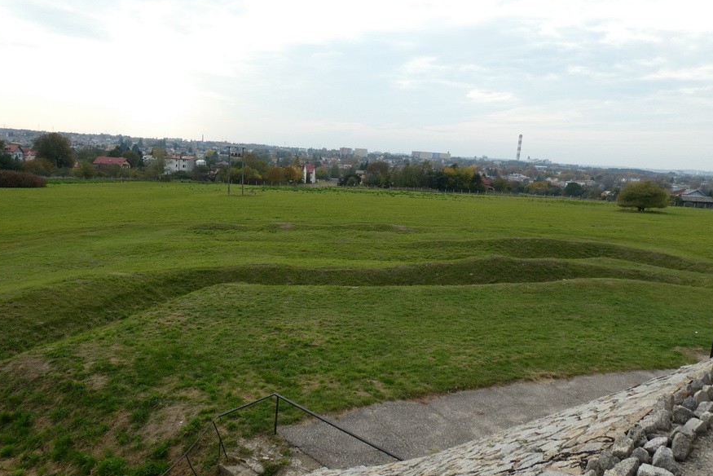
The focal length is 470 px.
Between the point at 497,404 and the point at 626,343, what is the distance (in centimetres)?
724

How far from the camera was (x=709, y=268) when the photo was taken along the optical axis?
96.7ft

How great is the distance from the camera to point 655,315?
754 inches

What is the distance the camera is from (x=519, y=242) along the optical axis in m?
32.5

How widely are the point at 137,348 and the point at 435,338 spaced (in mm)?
9074

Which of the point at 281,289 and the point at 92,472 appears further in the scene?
the point at 281,289

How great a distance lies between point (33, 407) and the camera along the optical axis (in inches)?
428

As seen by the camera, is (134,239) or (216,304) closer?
(216,304)

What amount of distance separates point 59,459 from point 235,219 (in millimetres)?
33790

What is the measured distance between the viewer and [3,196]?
193ft

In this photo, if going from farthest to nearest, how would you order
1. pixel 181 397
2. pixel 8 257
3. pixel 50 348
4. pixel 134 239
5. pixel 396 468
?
pixel 134 239, pixel 8 257, pixel 50 348, pixel 181 397, pixel 396 468

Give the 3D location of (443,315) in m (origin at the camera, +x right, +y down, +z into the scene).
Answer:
(3.31, 2.97, 17.66)

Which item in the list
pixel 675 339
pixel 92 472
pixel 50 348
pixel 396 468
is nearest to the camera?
pixel 396 468

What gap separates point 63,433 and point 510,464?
9566mm

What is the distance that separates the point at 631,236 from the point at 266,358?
126 feet

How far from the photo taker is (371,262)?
25830 mm

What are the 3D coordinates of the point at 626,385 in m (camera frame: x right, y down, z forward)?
(7.29, 4.01, 12.50)

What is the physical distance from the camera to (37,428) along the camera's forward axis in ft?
33.8

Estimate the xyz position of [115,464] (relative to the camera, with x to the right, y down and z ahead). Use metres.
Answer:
(-4.77, 4.48, 9.12)

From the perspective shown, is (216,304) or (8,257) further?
(8,257)

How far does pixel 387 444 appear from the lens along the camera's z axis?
9385 millimetres

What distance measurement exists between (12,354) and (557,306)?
19.3 meters

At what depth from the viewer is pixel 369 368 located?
1266cm
